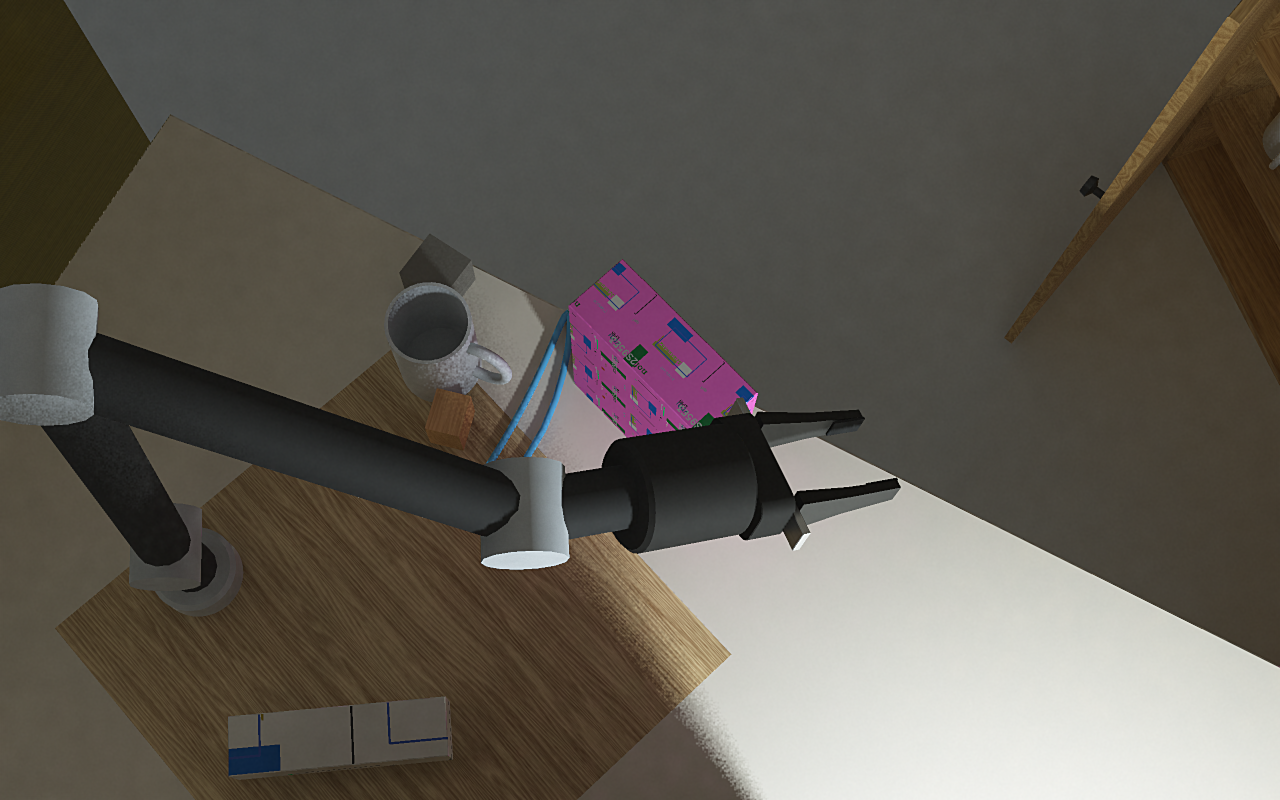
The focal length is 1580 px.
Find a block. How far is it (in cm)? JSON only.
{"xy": [438, 266], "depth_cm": 138.6}
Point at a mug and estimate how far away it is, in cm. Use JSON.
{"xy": [434, 335], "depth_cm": 141.0}
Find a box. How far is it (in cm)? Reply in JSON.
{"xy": [647, 359], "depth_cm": 120.5}
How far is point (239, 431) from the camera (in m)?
0.85
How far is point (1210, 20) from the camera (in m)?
2.51
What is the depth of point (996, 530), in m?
1.37
